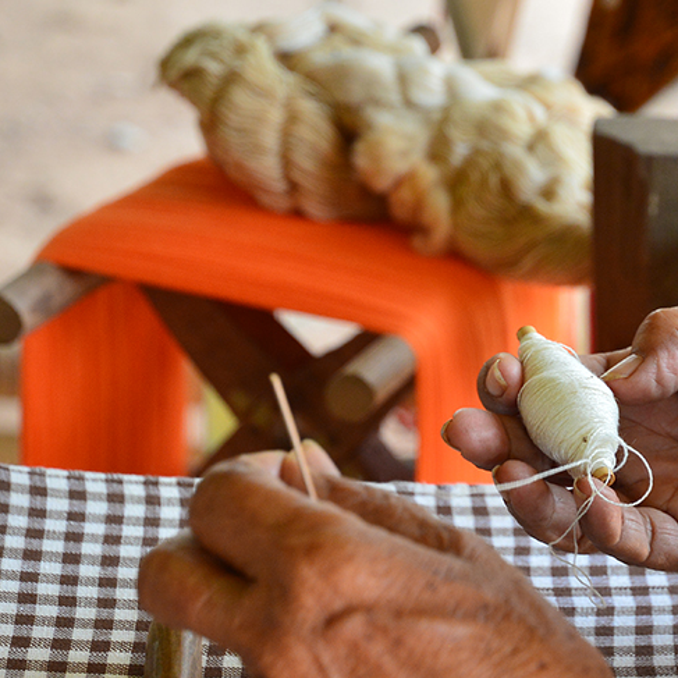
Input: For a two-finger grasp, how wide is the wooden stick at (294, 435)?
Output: Approximately 0.4 cm.
